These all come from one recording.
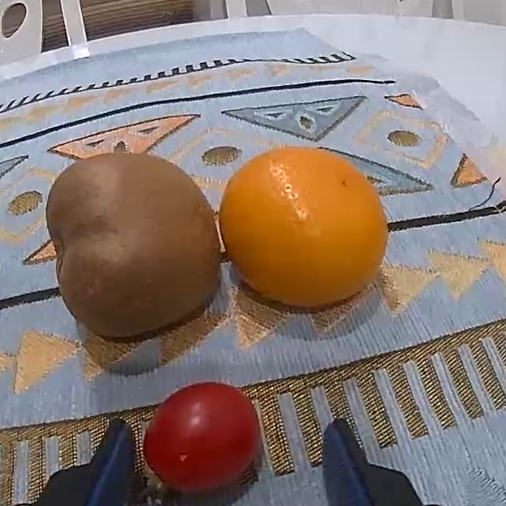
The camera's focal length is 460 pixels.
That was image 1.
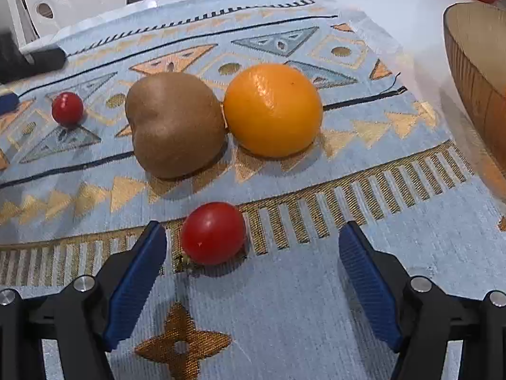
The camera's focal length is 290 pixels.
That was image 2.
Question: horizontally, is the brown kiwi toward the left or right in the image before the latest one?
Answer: Left

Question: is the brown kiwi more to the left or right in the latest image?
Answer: Left

